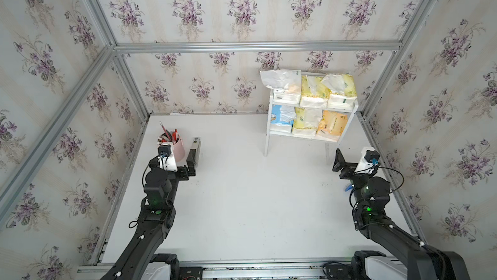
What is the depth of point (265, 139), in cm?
95.7
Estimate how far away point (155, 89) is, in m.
1.14
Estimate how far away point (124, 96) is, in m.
1.07
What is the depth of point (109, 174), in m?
0.96
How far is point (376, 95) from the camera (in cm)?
116.4
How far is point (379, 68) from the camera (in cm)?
106.1
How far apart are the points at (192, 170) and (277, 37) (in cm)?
64.5
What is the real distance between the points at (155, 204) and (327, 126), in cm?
67.1
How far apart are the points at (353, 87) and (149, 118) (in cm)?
98.2
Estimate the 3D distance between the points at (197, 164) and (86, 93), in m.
0.48
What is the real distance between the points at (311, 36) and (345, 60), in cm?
20.7
